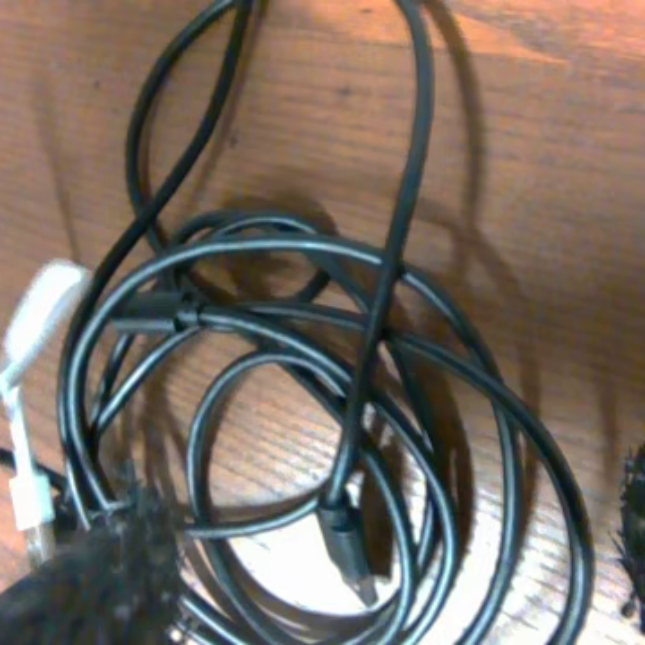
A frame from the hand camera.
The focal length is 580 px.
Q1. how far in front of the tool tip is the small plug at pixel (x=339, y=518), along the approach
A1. 0.042 metres

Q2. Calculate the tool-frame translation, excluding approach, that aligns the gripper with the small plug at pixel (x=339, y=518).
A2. 0.010 metres left, 0.036 metres down

